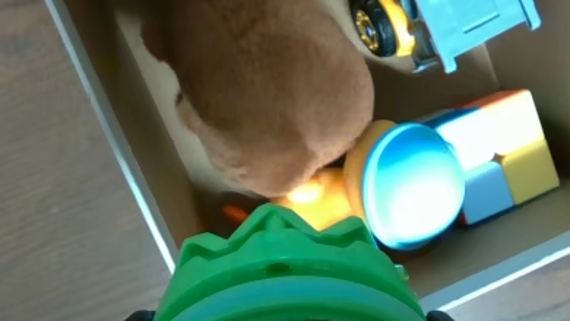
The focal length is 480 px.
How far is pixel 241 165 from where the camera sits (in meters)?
0.190

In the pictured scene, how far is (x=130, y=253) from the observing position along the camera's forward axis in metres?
0.262

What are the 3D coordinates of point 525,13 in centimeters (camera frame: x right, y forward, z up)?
(10.1, 20.0, 6.2)

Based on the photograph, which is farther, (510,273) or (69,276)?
(69,276)

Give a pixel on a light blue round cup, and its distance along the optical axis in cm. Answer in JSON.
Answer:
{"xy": [412, 184], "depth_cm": 19.1}

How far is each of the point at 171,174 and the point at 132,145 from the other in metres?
0.056

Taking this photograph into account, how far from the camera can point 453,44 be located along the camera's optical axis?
0.200 metres

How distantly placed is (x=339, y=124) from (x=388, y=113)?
9.0cm

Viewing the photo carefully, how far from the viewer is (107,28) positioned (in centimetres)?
22.1

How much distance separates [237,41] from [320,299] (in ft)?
0.425

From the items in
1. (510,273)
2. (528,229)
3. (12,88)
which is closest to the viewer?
(510,273)

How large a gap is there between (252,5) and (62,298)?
0.634 feet

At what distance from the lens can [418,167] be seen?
0.626ft

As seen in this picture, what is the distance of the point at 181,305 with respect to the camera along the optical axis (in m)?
0.073

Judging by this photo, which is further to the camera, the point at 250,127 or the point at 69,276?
the point at 69,276

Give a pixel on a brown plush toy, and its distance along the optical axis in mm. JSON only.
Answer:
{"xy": [266, 73], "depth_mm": 176}

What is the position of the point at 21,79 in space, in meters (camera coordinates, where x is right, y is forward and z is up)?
(-0.139, 0.248, 0.043)

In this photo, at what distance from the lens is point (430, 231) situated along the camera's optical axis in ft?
0.642

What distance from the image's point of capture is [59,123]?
0.252 meters
